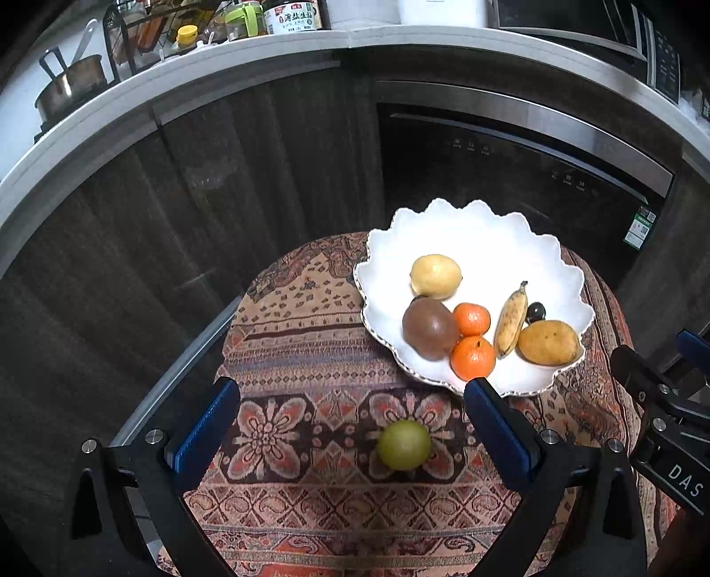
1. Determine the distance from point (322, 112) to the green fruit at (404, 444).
approx 52cm
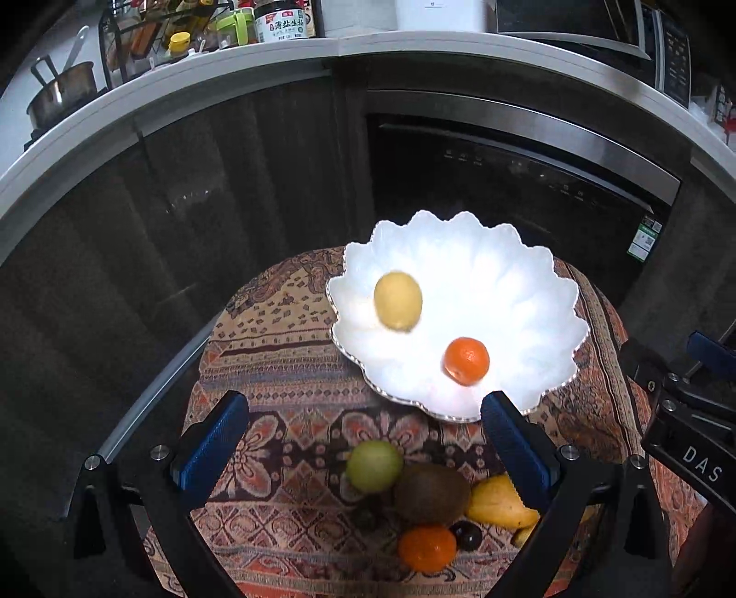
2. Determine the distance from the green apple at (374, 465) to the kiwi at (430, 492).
approx 5cm
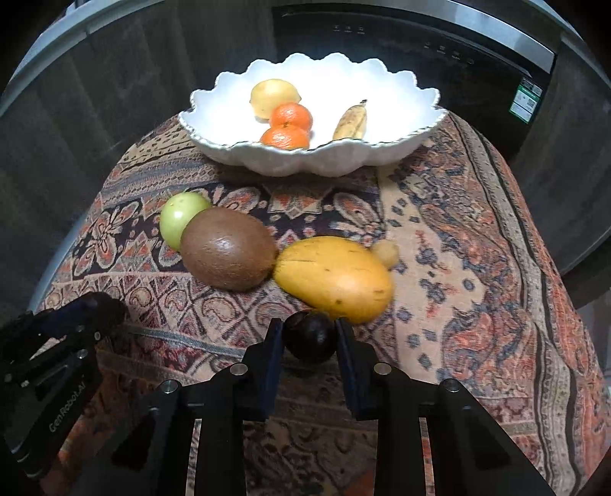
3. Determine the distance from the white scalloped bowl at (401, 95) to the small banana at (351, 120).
approx 10cm
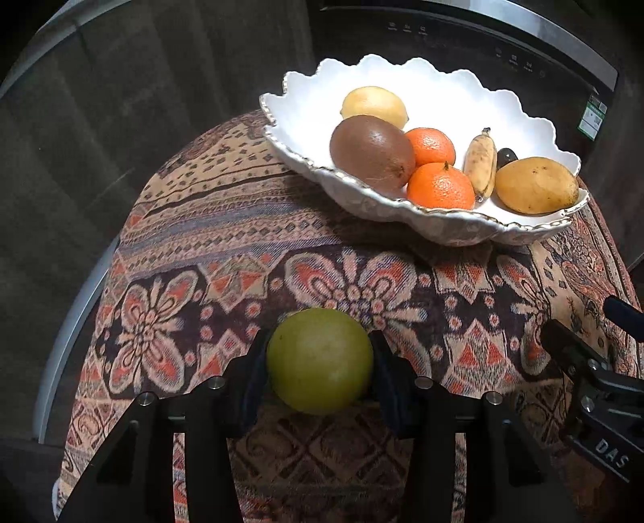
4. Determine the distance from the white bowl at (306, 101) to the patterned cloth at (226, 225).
approx 14cm
